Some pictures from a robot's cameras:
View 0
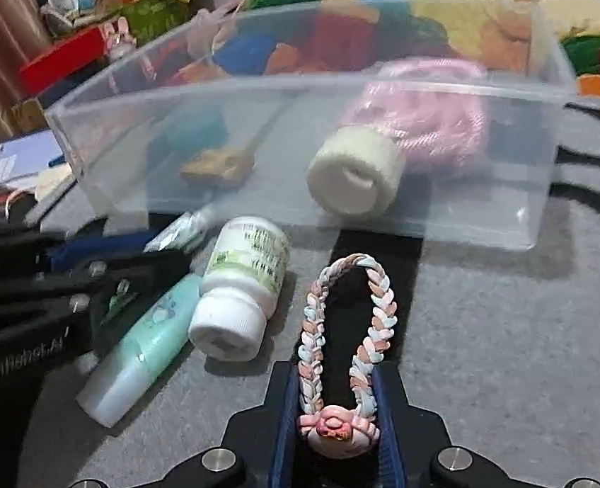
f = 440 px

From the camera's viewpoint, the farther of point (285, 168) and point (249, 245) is point (285, 168).
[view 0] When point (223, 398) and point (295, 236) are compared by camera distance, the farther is point (295, 236).
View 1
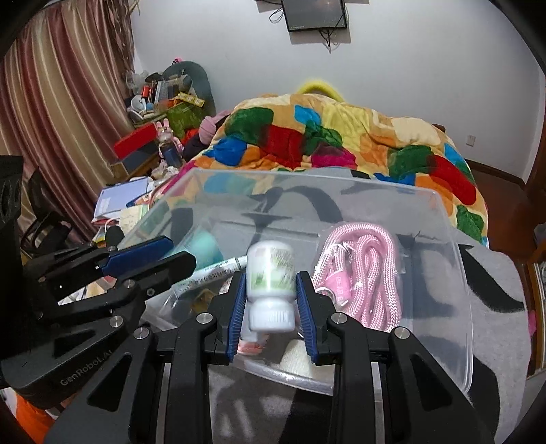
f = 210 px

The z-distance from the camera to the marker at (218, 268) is 18.5 cm.
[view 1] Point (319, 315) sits 8.2 cm from the camera.
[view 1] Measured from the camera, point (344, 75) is 112.9 cm away.
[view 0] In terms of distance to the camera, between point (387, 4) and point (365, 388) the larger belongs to point (387, 4).
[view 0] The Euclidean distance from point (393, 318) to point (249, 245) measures 5.8 cm.
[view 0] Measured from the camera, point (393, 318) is 13.4 cm away.
